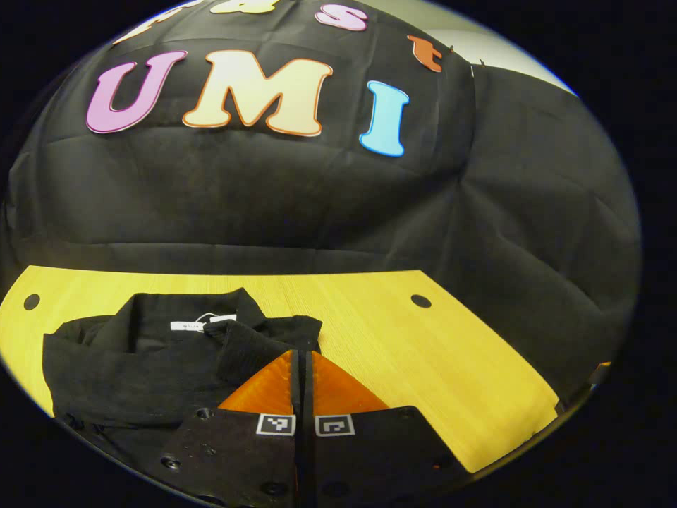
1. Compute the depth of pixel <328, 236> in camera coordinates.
67.5 centimeters, roughly.
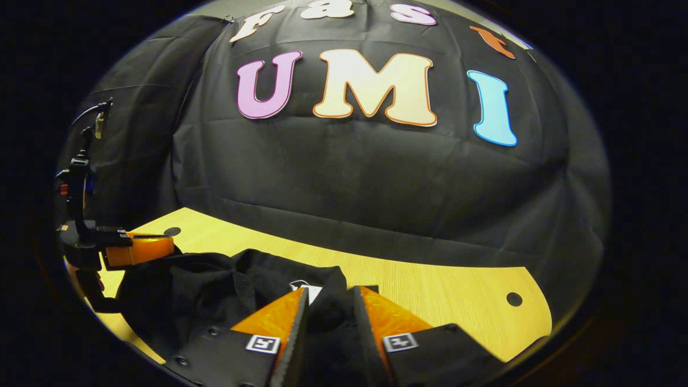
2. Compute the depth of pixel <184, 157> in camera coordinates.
67.6 centimeters, roughly.
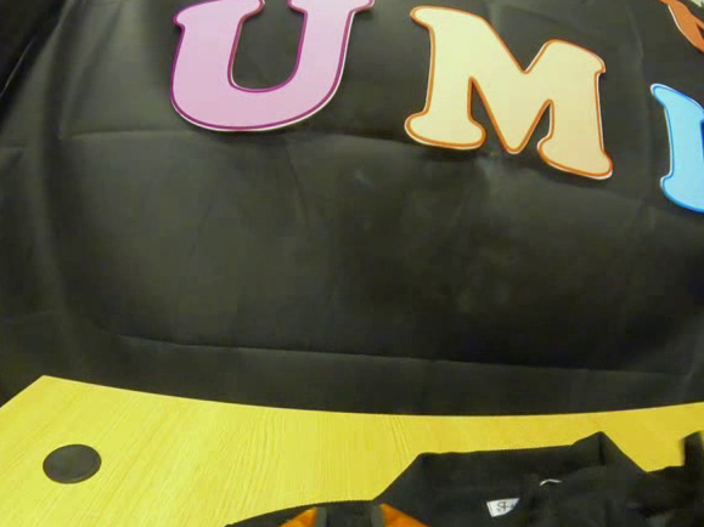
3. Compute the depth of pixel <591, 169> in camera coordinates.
50.8 centimeters, roughly.
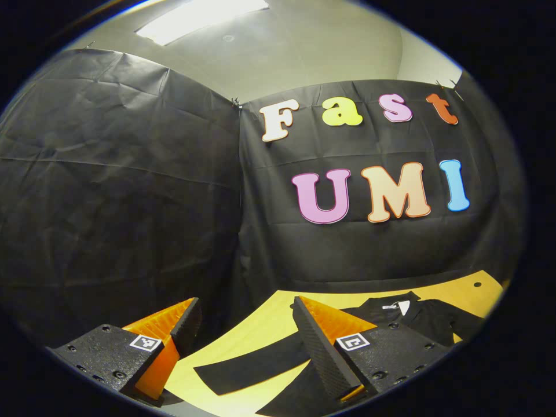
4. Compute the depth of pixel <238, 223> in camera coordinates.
102.0 centimeters, roughly.
